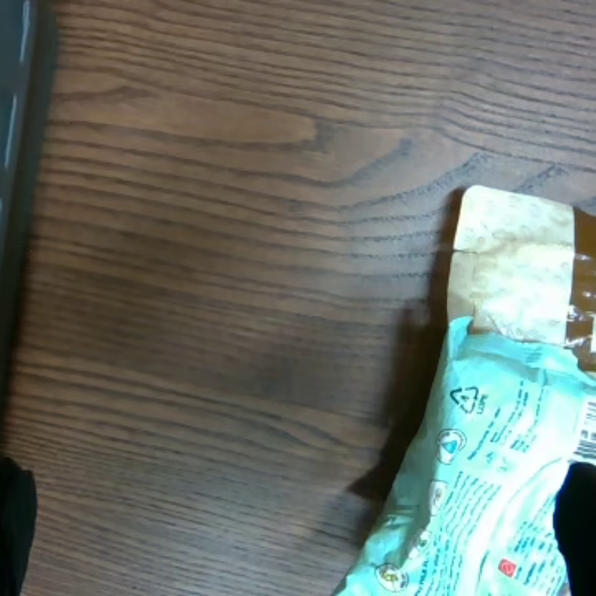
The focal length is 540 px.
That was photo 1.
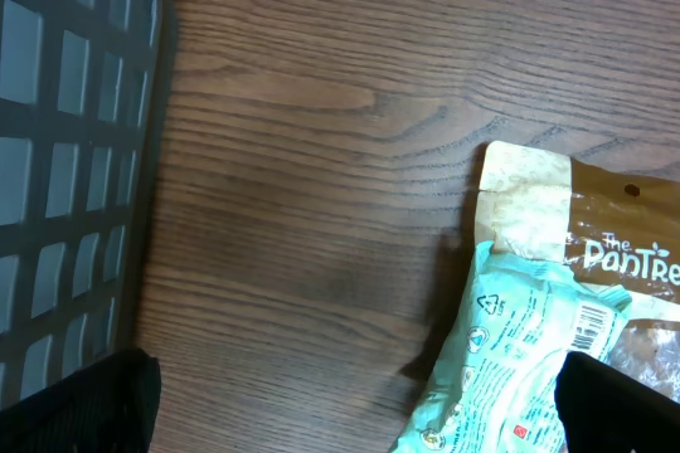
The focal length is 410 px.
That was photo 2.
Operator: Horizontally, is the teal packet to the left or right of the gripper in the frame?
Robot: Right
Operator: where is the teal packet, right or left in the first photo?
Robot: Right
